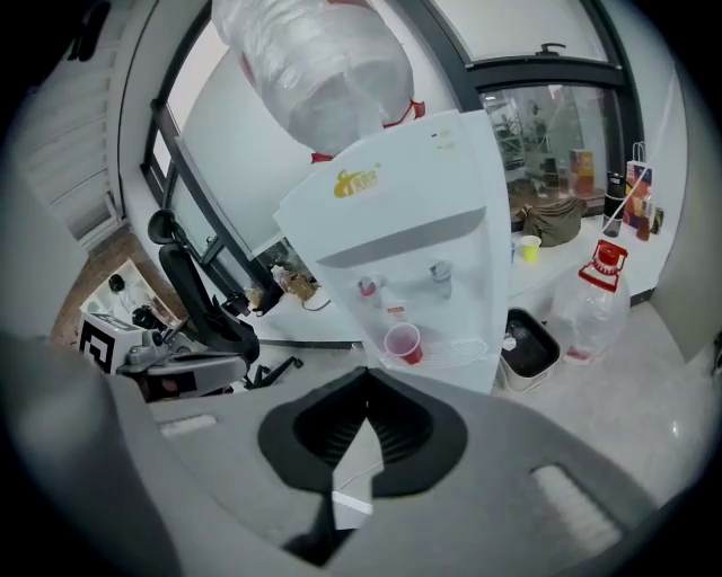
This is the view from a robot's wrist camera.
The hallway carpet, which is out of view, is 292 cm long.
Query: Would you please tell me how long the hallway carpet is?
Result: The hallway carpet is 292 cm long.
Query: ok so point (220,328) and the cup at (403,344), which one is further away from the camera in this shot
Reply in plain English.
Result: Point (220,328) is more distant.
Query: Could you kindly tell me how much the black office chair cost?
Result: Can't tell from the photo
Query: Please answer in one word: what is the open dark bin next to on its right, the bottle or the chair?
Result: Bottle
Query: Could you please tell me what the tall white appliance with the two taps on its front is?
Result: A water dispenser
Query: I want to know how far point (404,203) is from the camera. Reply in plain English.
Result: Depth: 6.8 inches.
Query: Need the farther of point (507,351) and point (458,263) from the camera. Reply in plain English.
Result: The farther one is point (507,351).
